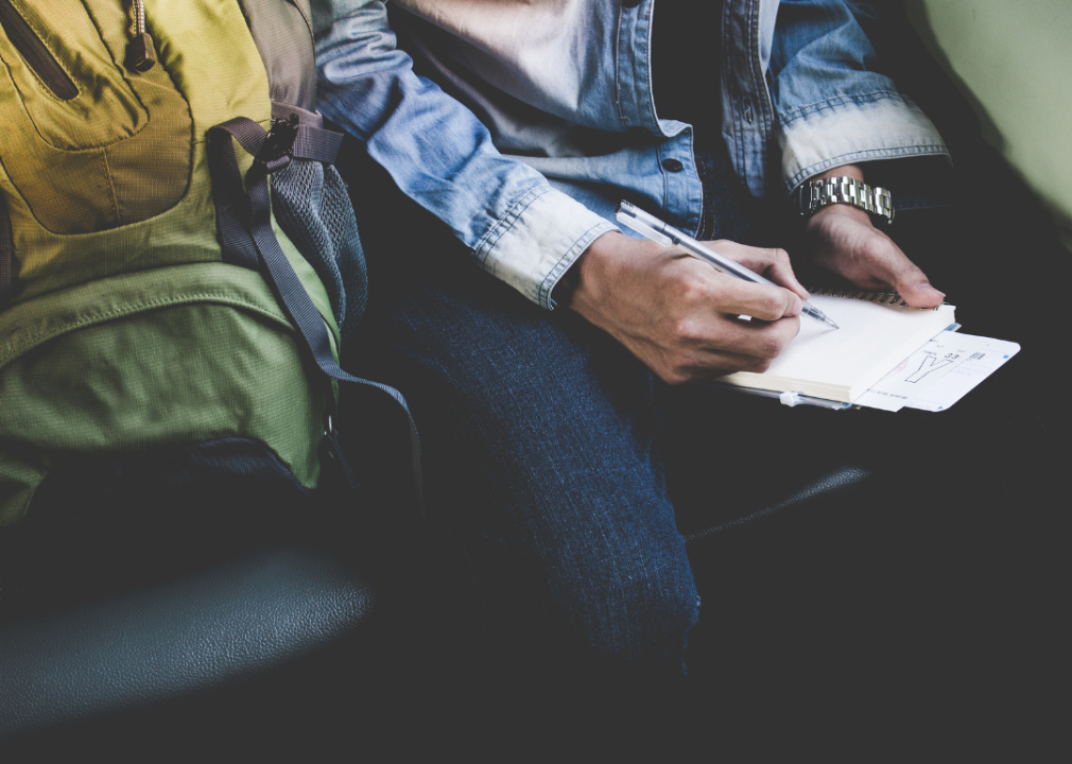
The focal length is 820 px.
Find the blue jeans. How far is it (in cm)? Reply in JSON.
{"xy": [535, 459], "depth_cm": 47.6}
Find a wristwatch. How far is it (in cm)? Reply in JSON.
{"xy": [844, 196], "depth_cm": 58.3}
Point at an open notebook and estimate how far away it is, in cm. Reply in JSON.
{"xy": [848, 346], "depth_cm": 47.5}
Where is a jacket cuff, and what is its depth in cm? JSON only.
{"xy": [853, 135], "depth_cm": 59.3}
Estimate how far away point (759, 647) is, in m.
0.722
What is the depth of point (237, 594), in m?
0.417
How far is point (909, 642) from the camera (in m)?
0.679
